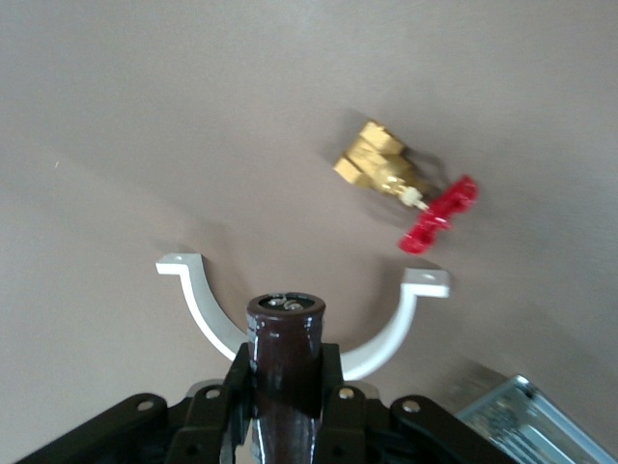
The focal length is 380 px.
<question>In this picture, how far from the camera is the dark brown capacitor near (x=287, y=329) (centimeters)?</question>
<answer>approx. 13.2 centimeters</answer>
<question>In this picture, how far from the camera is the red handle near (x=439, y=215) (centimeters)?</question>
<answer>approx. 18.4 centimeters</answer>
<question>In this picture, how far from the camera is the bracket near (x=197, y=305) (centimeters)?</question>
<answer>approx. 26.8 centimeters</answer>
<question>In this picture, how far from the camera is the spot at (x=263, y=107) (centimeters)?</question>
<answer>approx. 23.4 centimeters</answer>
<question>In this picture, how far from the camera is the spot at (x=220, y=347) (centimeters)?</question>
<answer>approx. 27.5 centimeters</answer>
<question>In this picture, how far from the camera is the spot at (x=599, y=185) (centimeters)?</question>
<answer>approx. 20.2 centimeters</answer>
